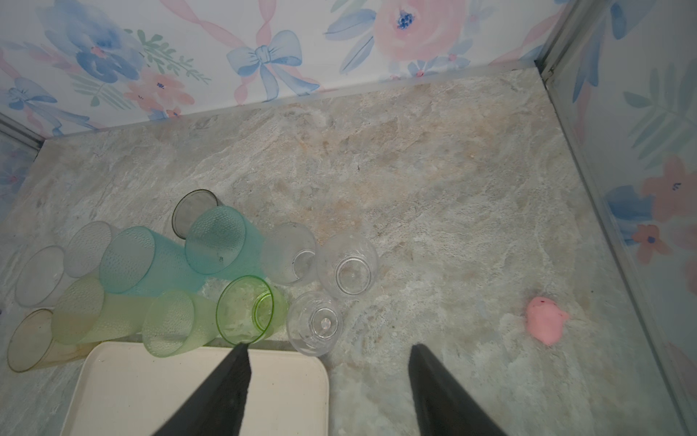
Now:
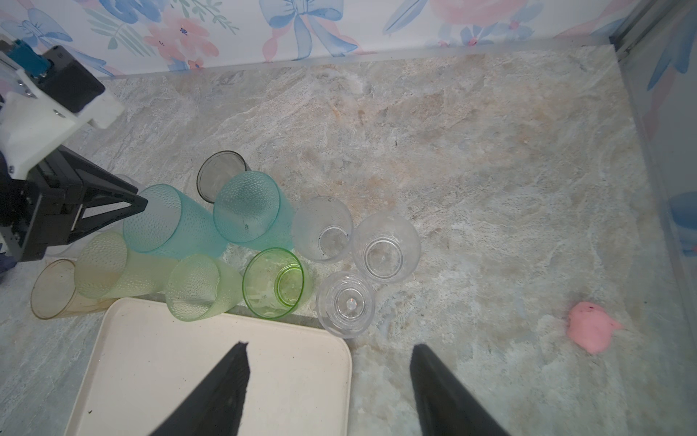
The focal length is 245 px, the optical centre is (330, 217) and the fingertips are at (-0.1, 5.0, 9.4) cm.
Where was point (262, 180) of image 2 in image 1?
[231, 213]
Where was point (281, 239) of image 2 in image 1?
[252, 267]
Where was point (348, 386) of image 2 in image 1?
[327, 406]
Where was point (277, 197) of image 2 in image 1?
[244, 227]
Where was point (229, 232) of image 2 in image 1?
[201, 265]
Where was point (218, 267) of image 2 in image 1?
[193, 300]
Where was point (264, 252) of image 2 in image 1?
[236, 281]
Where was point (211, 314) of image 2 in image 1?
[187, 348]
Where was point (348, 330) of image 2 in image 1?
[324, 349]
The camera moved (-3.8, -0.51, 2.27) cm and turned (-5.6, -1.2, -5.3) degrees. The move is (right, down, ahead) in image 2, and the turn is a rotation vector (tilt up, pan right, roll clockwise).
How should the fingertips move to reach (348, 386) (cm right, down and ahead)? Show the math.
Match in image 1: (327, 406)
Lens distortion: small
Corrected for the turn = (327, 406) rotated by (5.6, 1.2, 5.3) degrees = (317, 370)
Disparity in x = 317 - 348 = -31 px
Pixels from centre = 317 - 330 = -13 px
Depth = (focal length * move right - pixels from centre * move ahead) / disparity = (245 * (-3.8) - (-13) * 2.27) / (-31) = (-931 - (-29.51)) / (-31) = -901.49 / (-31) = 29.1 cm
Right of the camera: about 2.2 cm
Down from the camera: about 18.8 cm
Offset = (right, down, depth) - fingertips = (2.2, 18.8, 29.1) - (-0.1, 5.0, 9.4) = (2.3, 13.8, 19.7) cm
Between the fingers? no
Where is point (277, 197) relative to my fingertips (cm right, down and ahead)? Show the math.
Match in image 1: (244, 227)
Lens distortion: small
Corrected for the turn = (244, 227) rotated by (5.6, 1.2, 5.3) degrees = (250, 195)
Disparity in x = 250 - 277 = -27 px
Pixels from centre = 250 - 330 = -80 px
Depth = (focal length * move right - pixels from centre * move ahead) / disparity = (245 * (-3.8) - (-80) * 2.27) / (-27) = (-931 - (-181.6)) / (-27) = -749.4 / (-27) = 27.8 cm
Right of the camera: about -6.0 cm
Down from the camera: about -2.1 cm
Offset = (right, down, depth) - fingertips = (-6.0, -2.1, 27.8) - (-0.1, 5.0, 9.4) = (-5.9, -7.1, 18.4) cm
Between the fingers? no
